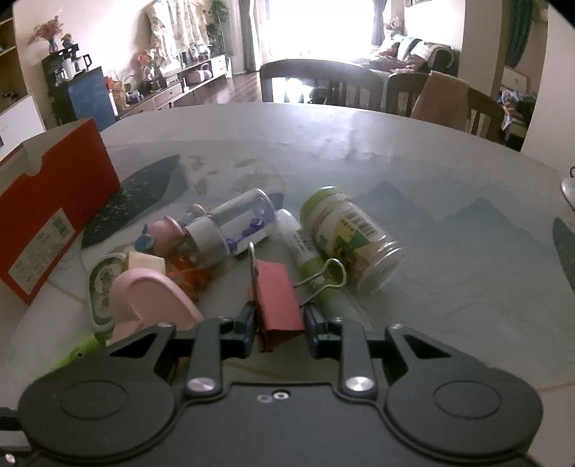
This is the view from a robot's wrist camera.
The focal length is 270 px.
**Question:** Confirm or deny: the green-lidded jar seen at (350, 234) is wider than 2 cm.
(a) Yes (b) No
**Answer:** (a) Yes

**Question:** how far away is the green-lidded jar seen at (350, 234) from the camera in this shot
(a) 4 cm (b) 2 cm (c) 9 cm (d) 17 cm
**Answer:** (d) 17 cm

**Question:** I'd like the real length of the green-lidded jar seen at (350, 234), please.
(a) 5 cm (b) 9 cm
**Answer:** (b) 9 cm

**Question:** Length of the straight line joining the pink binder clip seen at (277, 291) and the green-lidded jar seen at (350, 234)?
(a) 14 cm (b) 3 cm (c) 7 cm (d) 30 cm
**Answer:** (c) 7 cm

